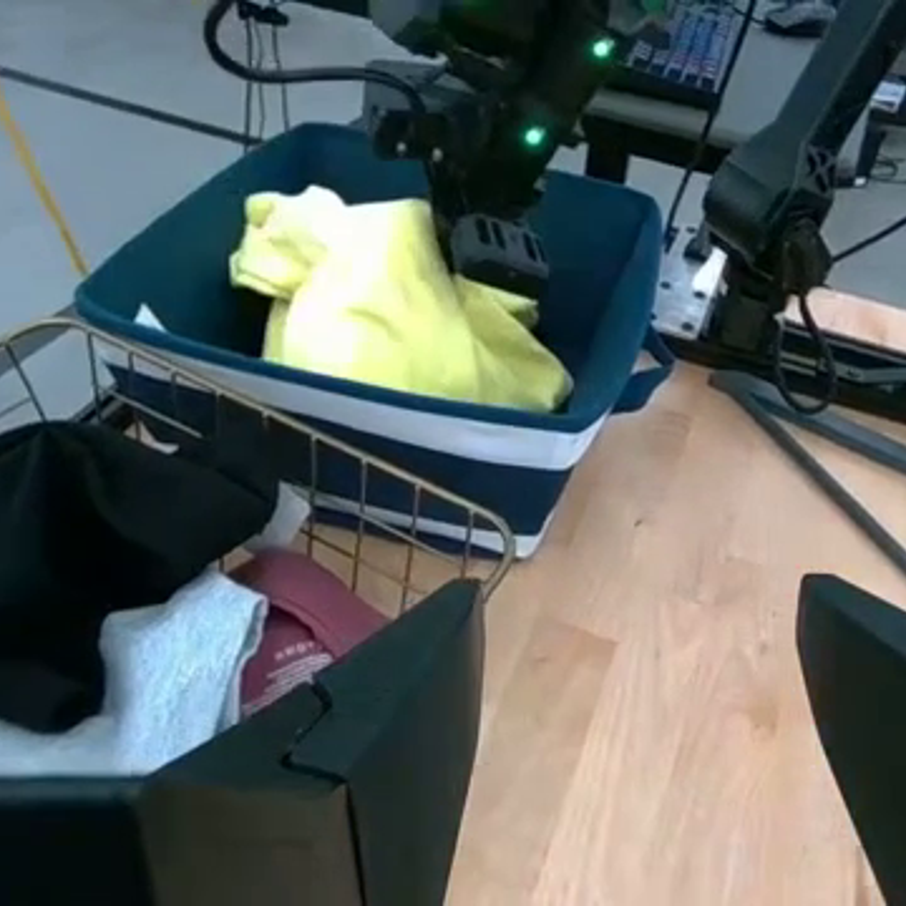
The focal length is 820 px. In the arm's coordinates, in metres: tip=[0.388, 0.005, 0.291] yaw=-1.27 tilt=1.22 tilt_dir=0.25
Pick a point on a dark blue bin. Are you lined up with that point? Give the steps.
Dark blue bin: at (378, 434)
Where the gripper would land if it went straight down: below the image
Offset right in the image ~ -0.077 m
Offset up in the image ~ 0.248 m
Image right, in the arm's axes = (cos(yaw), sin(yaw)) = (cos(-1.27), sin(-1.27)) = (0.296, -0.955)
Image up, in the arm's axes = (-sin(yaw), cos(yaw)) = (0.955, 0.296)
Move = offset right * image right + offset up * image up = -0.077 * (0.296, -0.955) + 0.248 * (0.955, 0.296) = (0.214, 0.147) m
Goal = tip + move = (0.388, 0.005) + (0.214, 0.147) = (0.602, 0.152) m
Length of the move = sqrt(0.214**2 + 0.147**2) = 0.260 m
Lined up (within 0.02 m)? 0.260 >= 0.02, so no
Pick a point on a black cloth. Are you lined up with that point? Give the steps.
Black cloth: at (1, 567)
Where the gripper would land if it went straight down: below the image
Offset right in the image ~ -0.196 m
Offset up in the image ~ 0.131 m
Image right, in the arm's axes = (cos(yaw), sin(yaw)) = (cos(-1.27), sin(-1.27)) = (0.296, -0.955)
Image up, in the arm's axes = (-sin(yaw), cos(yaw)) = (0.955, 0.296)
Move = offset right * image right + offset up * image up = -0.196 * (0.296, -0.955) + 0.131 * (0.955, 0.296) = (0.067, 0.226) m
Goal = tip + move = (0.388, 0.005) + (0.067, 0.226) = (0.455, 0.231) m
Length of the move = sqrt(0.067**2 + 0.226**2) = 0.236 m
Lined up (within 0.02 m)? 0.236 >= 0.02, so no
